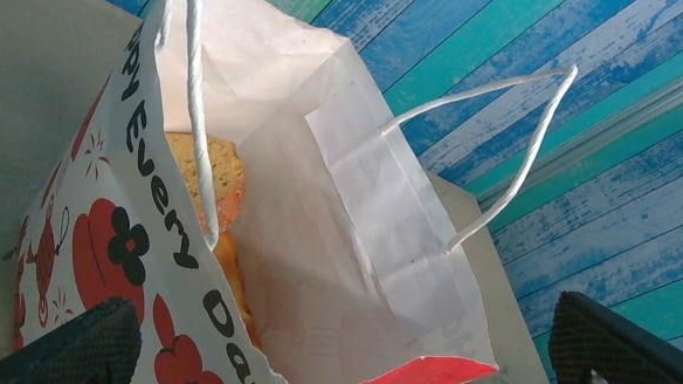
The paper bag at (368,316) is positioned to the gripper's right.
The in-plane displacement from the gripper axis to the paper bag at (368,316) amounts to 1 in to the right and 5 in down.
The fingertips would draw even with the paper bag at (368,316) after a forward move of 5 in.
